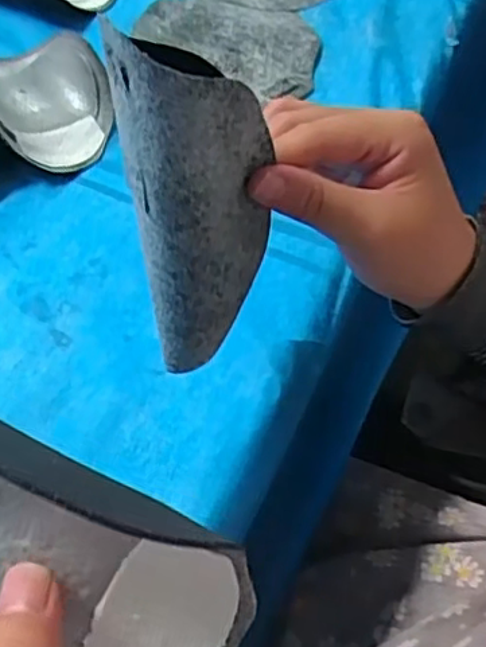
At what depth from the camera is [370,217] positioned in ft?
1.031

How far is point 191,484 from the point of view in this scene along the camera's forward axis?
1.278 ft

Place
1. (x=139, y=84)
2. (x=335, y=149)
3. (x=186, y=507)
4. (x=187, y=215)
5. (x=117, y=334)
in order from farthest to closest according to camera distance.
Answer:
(x=117, y=334)
(x=186, y=507)
(x=335, y=149)
(x=187, y=215)
(x=139, y=84)

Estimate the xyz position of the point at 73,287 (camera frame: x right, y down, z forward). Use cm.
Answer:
(-10.4, -2.2, 45.2)

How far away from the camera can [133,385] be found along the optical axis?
1.362ft

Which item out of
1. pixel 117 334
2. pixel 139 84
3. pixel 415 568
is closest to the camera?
pixel 139 84

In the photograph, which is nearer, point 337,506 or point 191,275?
point 191,275

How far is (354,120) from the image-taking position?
0.317 metres

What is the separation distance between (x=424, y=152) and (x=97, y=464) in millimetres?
220

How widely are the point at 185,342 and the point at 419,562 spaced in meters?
0.285

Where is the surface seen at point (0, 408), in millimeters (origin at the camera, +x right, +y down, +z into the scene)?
(-131, 46, 401)

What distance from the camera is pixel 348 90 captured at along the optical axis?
0.557 meters

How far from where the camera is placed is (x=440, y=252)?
34.3cm

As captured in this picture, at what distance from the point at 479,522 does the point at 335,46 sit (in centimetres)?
36.0

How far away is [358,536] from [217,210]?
0.364 meters

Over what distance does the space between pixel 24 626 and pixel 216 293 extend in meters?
0.168

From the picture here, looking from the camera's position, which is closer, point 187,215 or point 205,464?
point 187,215

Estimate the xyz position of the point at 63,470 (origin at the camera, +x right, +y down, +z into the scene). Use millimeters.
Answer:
(-39, 32, 163)

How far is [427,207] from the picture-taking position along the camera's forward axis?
324 mm

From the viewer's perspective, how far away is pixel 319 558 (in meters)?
0.588

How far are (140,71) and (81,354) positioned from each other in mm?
220

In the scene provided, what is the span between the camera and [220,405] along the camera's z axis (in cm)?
41.2

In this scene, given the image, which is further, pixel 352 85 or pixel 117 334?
pixel 352 85
